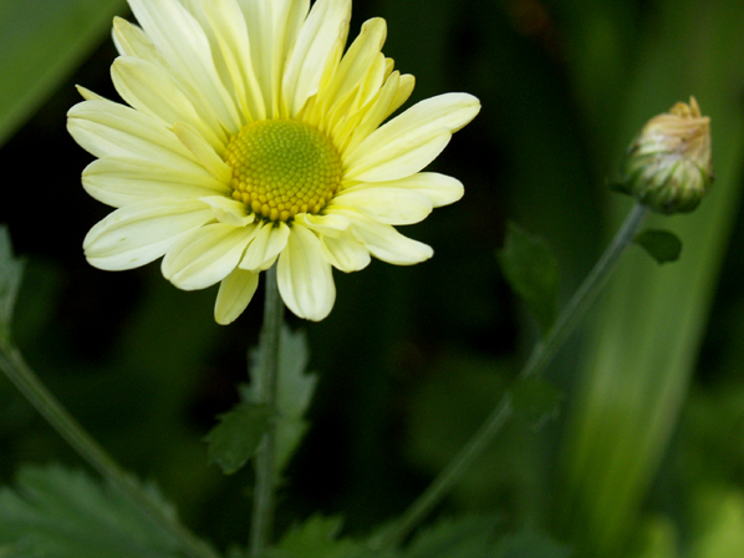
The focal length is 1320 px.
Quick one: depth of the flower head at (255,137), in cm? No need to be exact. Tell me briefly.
The depth of the flower head at (255,137) is 18 cm.
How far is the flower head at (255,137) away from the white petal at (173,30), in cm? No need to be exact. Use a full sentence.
The flower head at (255,137) and the white petal at (173,30) sit about 2 cm from each other.
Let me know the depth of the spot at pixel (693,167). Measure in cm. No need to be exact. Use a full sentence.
Measured from the camera, the spot at pixel (693,167) is 19 cm away.
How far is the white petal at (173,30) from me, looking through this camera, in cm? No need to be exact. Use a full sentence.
From the lens, the white petal at (173,30) is about 18 cm away.
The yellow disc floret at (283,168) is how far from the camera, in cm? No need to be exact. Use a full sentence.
Seen from the camera, the yellow disc floret at (283,168) lies at a depth of 18 cm.
